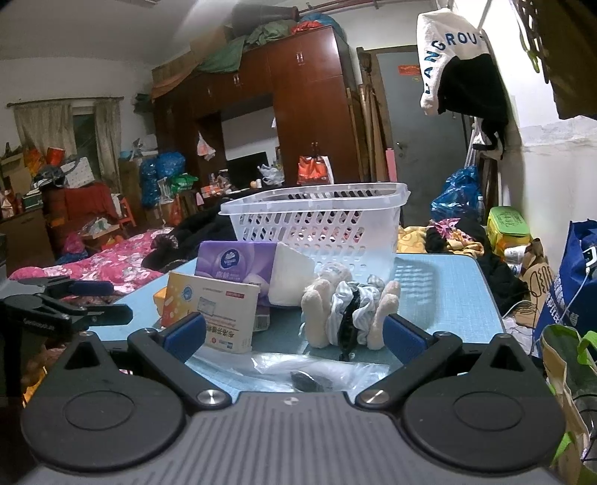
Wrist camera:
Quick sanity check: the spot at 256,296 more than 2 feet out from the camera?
No

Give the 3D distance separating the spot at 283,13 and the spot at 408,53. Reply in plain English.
The segment joining the spot at 283,13 and the spot at 408,53 has a length of 4.6 feet.

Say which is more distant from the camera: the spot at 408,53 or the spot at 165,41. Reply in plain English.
Of the spot at 408,53 and the spot at 165,41, the more remote from the camera is the spot at 165,41.

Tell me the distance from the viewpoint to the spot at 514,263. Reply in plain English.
The spot at 514,263 lies at roughly 2.8 feet from the camera.

